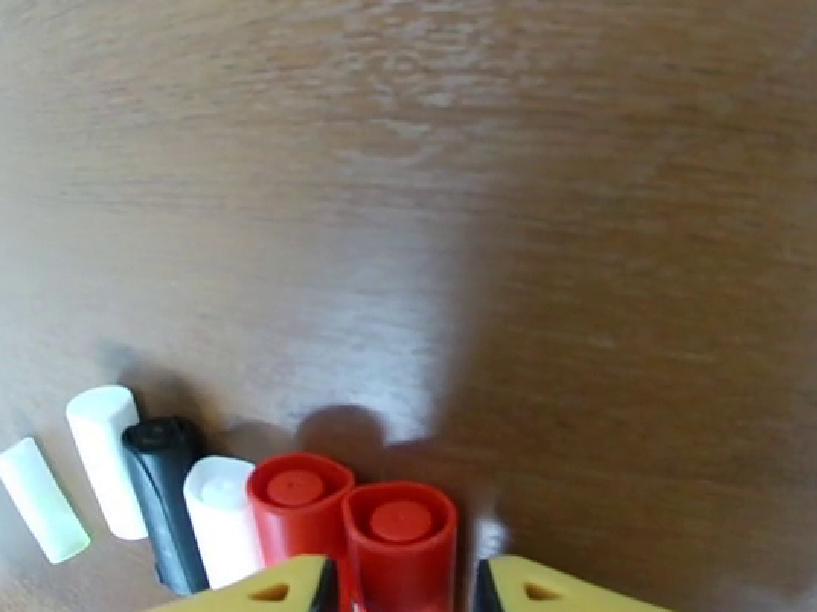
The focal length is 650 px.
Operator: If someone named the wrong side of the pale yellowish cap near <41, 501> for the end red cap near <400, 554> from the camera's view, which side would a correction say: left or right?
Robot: right
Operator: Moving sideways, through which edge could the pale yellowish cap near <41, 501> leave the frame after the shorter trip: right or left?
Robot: left
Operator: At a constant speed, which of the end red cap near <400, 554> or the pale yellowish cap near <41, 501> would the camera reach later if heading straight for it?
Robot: the pale yellowish cap
